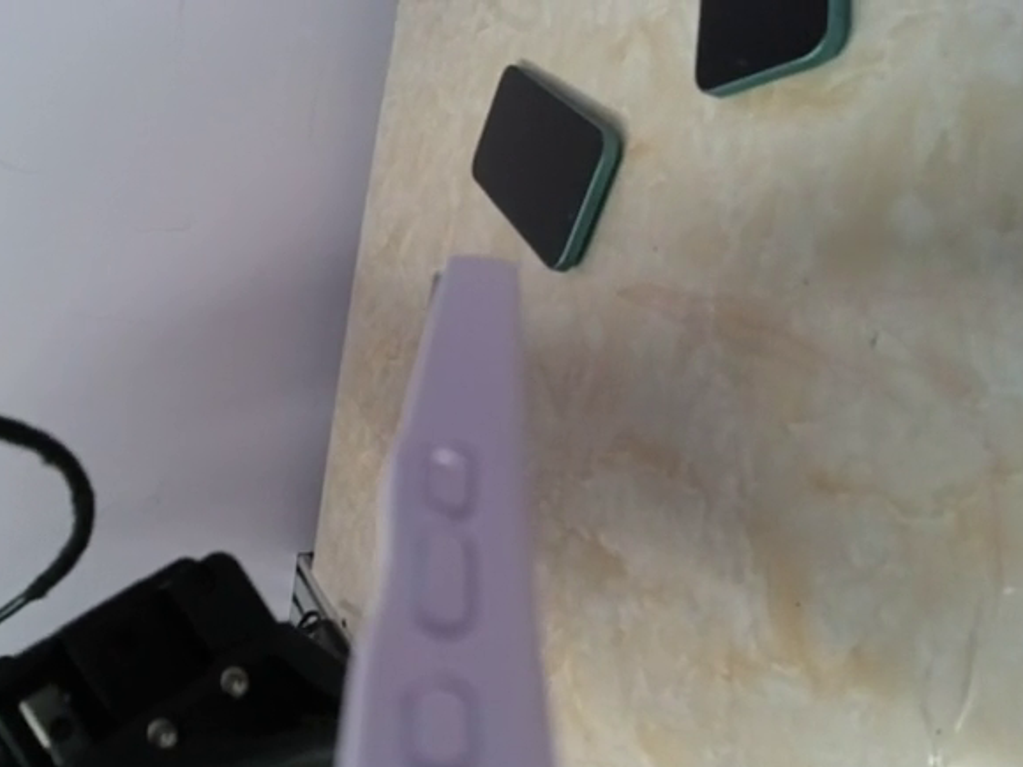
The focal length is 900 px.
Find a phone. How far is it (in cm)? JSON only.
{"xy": [549, 154], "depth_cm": 43.2}
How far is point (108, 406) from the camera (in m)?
0.760
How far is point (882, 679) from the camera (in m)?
0.239
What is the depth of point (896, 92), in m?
0.249
